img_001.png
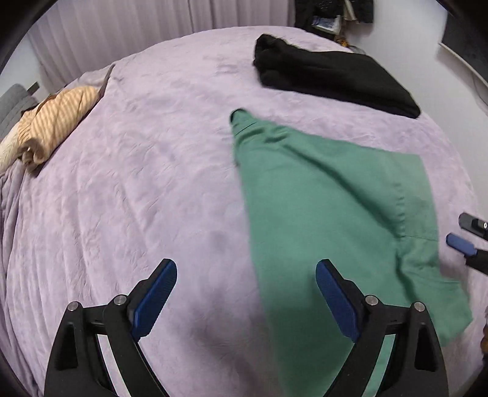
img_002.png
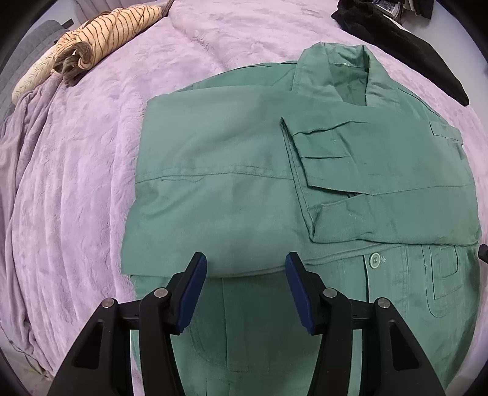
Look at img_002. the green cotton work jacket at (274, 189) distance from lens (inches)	6.2
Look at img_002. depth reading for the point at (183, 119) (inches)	6.9
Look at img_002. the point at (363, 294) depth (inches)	5.1
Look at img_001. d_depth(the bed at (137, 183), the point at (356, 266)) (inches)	2.7
